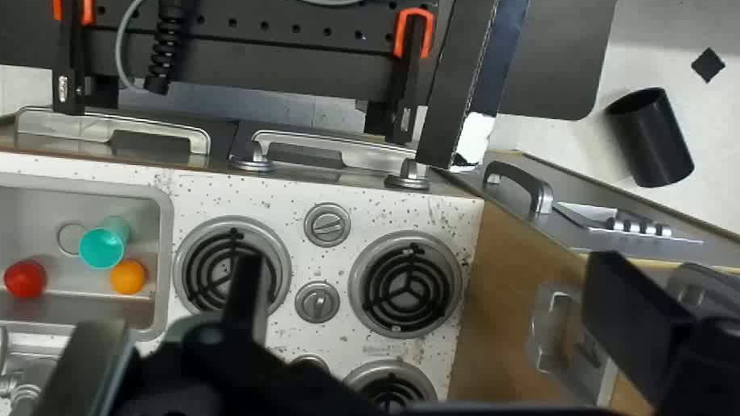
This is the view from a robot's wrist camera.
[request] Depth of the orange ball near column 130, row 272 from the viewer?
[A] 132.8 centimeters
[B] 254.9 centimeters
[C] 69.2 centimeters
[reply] [C] 69.2 centimeters
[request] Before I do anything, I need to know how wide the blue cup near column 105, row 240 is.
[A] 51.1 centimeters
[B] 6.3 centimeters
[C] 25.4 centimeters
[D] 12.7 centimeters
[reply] [B] 6.3 centimeters
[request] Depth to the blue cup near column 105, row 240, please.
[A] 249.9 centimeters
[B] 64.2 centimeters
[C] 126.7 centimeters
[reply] [B] 64.2 centimeters
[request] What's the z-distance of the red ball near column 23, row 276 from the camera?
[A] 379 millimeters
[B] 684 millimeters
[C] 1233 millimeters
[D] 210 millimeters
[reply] [B] 684 millimeters
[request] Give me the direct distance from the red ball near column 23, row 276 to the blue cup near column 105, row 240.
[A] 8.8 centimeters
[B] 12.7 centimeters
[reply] [B] 12.7 centimeters
